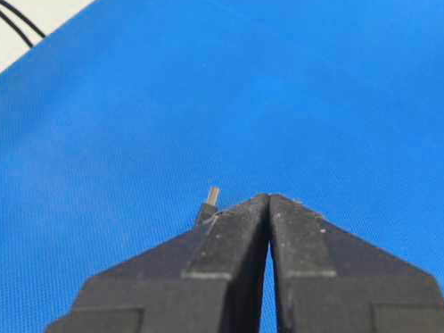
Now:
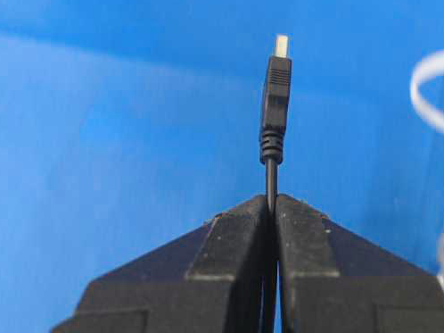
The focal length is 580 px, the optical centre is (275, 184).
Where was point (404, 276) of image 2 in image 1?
on the gripper
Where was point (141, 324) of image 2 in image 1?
on the gripper
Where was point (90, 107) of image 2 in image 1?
out of view
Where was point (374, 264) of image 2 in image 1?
on the gripper
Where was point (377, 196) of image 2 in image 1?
out of view
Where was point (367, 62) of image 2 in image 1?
out of view
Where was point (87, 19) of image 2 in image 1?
out of view
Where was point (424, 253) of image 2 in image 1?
out of view
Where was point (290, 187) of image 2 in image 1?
out of view
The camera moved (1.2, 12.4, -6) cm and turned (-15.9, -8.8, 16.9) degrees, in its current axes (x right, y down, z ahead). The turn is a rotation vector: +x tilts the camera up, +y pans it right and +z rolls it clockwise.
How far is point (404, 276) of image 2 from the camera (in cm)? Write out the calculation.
In image 1: it moves with the camera, so can't triangulate
Estimated depth ≈ 8.2 cm
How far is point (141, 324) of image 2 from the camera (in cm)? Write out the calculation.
In image 1: it moves with the camera, so can't triangulate
Estimated depth ≈ 7.0 cm
